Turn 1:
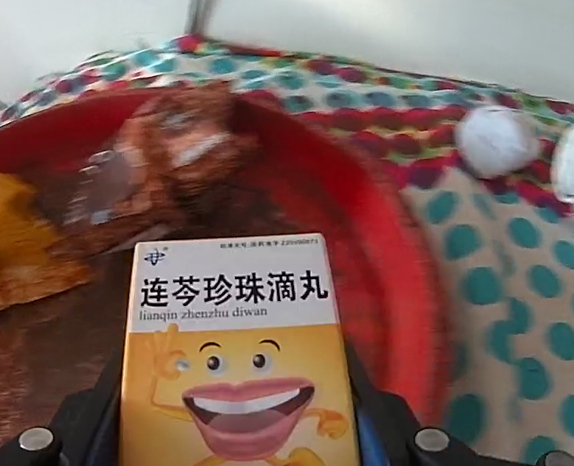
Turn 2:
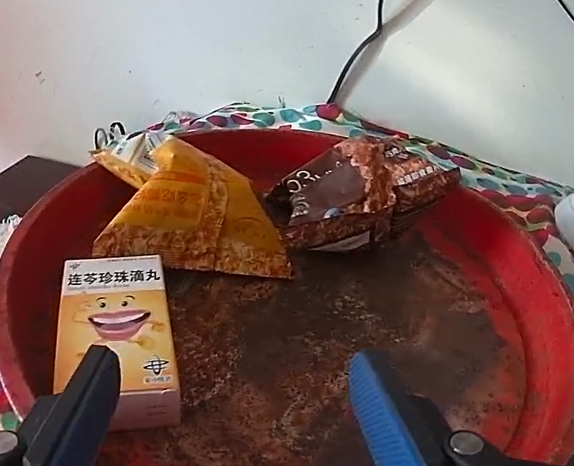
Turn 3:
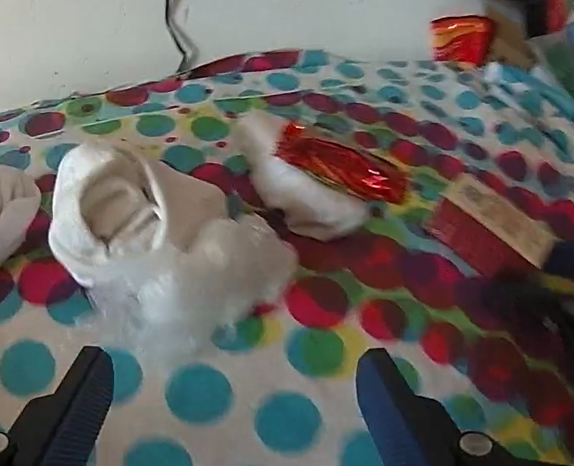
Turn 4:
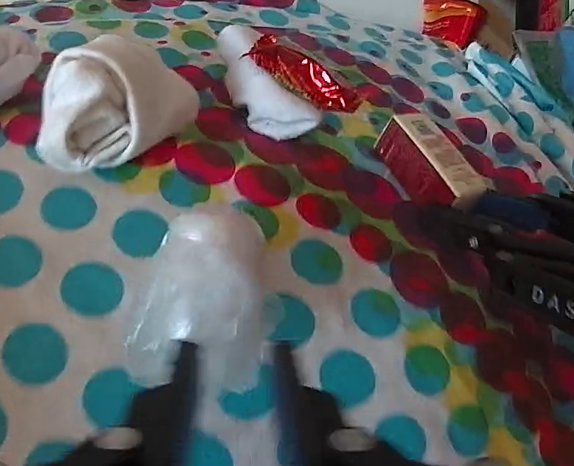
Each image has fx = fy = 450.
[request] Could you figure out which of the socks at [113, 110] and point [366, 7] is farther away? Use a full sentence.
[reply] Seen from the camera, of the socks at [113, 110] and point [366, 7] the further one is point [366, 7].
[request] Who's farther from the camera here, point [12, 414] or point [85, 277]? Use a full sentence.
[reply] Of point [12, 414] and point [85, 277], the one sitting further away is point [85, 277].
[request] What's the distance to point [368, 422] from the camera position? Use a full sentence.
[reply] The estimated depth of point [368, 422] from the camera is 16.3 cm.
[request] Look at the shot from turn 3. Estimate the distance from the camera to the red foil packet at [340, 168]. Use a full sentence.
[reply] The photo places the red foil packet at [340, 168] at a depth of 19.9 cm.
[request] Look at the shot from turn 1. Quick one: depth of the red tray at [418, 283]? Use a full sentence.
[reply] In camera coordinates, the red tray at [418, 283] has a depth of 19.8 cm.
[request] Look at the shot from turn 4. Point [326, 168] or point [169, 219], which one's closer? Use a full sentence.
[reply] Weighing point [169, 219] against point [326, 168] for camera distance, the nearer is point [169, 219].
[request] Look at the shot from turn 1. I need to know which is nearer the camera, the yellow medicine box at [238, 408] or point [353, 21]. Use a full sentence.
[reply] The yellow medicine box at [238, 408] and point [353, 21] differ in depth, and the closer of them is the yellow medicine box at [238, 408].
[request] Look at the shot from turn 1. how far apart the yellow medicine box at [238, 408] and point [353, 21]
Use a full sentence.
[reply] Between the yellow medicine box at [238, 408] and point [353, 21], the distance is 37.9 cm.
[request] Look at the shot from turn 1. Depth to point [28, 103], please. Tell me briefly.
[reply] Point [28, 103] appears at a camera distance of 43.8 cm.
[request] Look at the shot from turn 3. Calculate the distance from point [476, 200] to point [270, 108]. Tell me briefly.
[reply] The distance separating point [476, 200] and point [270, 108] is roughly 15.1 cm.
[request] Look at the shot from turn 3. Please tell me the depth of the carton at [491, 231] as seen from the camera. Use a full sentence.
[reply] Relative to the camera, the carton at [491, 231] sits at a depth of 20.3 cm.
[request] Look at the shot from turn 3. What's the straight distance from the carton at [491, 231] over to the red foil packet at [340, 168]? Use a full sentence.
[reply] The straight-line distance between the carton at [491, 231] and the red foil packet at [340, 168] is 8.0 cm.
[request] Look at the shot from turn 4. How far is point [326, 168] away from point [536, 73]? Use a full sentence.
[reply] Point [536, 73] lies at a distance from point [326, 168] of about 30.5 cm.
